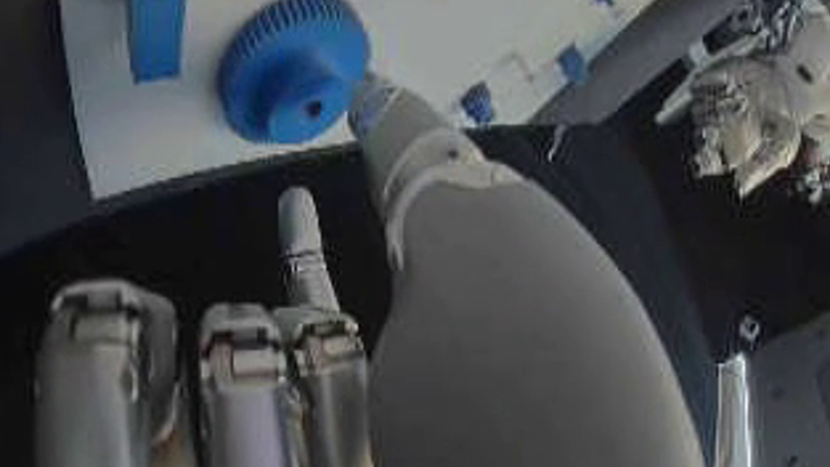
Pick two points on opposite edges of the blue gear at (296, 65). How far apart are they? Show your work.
Physical span ≈ 5.9 cm
Edges: (233, 130), (351, 11)
Apparent span = sqrt((351 - 233)^2 + (130 - 11)^2) = 168 px
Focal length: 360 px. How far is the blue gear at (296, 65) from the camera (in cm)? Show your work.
Depth = focal length * physical span / apparent span = 360 * 5.9 / 168 = 12.6 cm
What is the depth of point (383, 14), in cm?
13.5
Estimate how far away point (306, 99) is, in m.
0.124
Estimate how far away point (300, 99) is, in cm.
12.2
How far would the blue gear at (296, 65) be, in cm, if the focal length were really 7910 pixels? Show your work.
Depth = focal length * physical span / apparent span = 7910 * 5.9 / 168 = 277.8 cm
